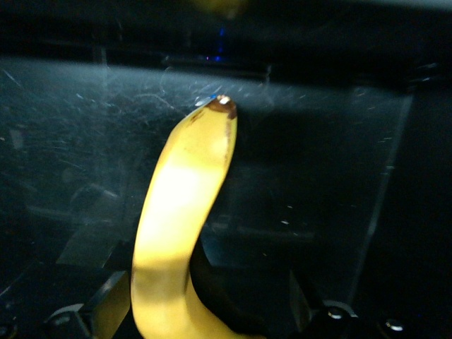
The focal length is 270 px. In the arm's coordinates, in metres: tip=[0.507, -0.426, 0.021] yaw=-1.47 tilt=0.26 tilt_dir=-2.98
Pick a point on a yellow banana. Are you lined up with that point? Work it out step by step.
Yellow banana: pixel (183, 212)
Going straight down, the gripper lands at: (212, 248)
Gap right in the image: about -0.011 m
Gap up in the image: about 0.046 m
Image right, in the arm's axes = (cos(yaw), sin(yaw)) = (cos(-1.47), sin(-1.47)) = (0.101, -0.995)
Image up, in the arm's axes = (-sin(yaw), cos(yaw)) = (0.995, 0.101)
Move = gap right * image right + gap up * image up = -0.011 * (0.101, -0.995) + 0.046 * (0.995, 0.101) = (0.045, 0.016) m
New position = tip + move = (0.507, -0.426) + (0.045, 0.016) = (0.552, -0.410) m
Length of the move = sqrt(0.045^2 + 0.016^2) = 0.048 m
Lined up (within 0.02 m)? 0.048 >= 0.02, so no
